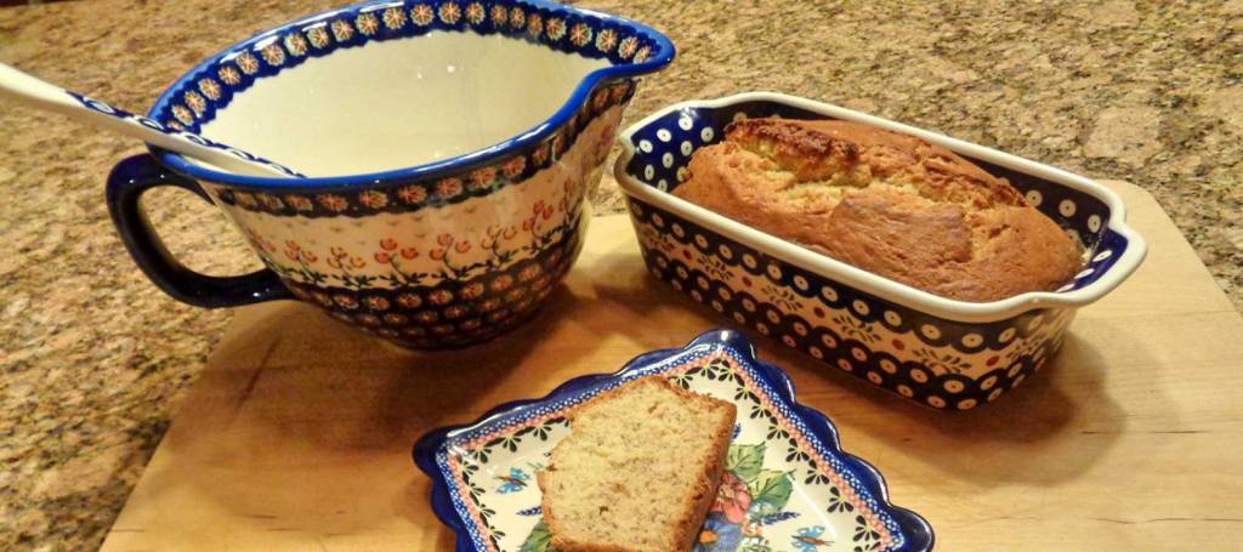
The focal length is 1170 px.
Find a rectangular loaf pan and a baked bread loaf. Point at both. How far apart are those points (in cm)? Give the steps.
Rectangular loaf pan: pixel (849, 294), depth ≈ 54.3 cm
Baked bread loaf: pixel (883, 208), depth ≈ 56.2 cm
Gap in the image plane ≈ 4.6 cm
Depth gap = 56.2 - 54.3 = 1.9 cm
Straight-line distance = √(gap in the image plane² + depth gap²) = √(4.6² + 1.9²) = 5.0 cm
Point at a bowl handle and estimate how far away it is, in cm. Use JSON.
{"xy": [159, 256], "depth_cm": 56.8}
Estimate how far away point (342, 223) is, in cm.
51.2
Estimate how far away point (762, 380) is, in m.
0.57
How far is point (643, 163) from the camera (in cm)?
65.2
